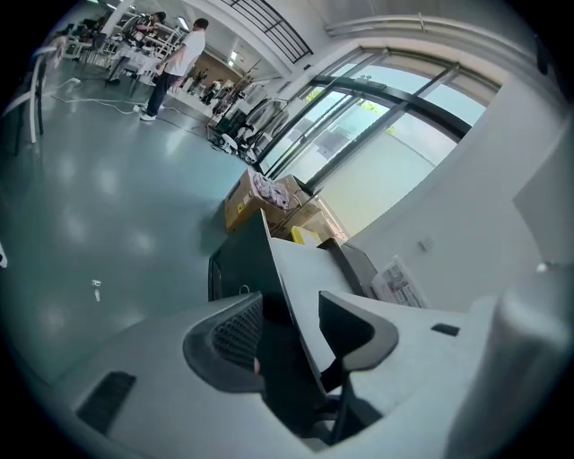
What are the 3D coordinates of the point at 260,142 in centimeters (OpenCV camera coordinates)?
(-69.7, -209.2, 300.3)

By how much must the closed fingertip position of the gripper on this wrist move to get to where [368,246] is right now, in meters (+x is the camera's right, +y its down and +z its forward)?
(0.589, 0.089, 0.817)

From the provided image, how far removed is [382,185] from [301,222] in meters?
0.95

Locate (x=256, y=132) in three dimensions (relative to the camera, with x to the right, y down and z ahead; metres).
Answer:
(-0.649, -1.895, 2.333)

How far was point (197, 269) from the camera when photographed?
786 mm

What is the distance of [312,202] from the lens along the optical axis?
1.33 meters

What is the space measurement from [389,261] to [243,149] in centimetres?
304.2

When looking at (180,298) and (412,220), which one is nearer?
(180,298)

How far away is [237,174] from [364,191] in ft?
5.97

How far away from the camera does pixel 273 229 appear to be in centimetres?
109.1

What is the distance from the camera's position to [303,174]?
6.274ft

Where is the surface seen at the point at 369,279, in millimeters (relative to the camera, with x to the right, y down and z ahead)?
(200, 130, 297)

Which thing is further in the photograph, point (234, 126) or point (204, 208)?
point (234, 126)

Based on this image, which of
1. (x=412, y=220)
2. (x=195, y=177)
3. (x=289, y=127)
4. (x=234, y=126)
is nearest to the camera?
(x=412, y=220)

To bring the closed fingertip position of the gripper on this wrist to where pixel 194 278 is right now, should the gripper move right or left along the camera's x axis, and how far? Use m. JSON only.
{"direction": "left", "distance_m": 0.610}

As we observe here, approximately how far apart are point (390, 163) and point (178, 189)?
7.105 ft

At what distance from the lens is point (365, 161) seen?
4.529 ft

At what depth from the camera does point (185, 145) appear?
145.1 cm

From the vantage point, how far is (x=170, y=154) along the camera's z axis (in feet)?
3.83

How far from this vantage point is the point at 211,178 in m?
1.47

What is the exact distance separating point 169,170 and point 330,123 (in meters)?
2.27

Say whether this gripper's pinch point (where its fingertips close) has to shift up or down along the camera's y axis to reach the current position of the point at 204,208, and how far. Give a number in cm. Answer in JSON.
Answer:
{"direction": "up", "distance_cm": 22.9}

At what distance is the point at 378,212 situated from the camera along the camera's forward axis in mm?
1184

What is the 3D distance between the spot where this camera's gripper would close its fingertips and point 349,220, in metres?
1.42

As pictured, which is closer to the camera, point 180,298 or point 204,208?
point 180,298

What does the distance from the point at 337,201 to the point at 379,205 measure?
468 millimetres

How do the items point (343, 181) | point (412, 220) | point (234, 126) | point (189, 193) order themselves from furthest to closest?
point (234, 126) > point (343, 181) > point (189, 193) > point (412, 220)
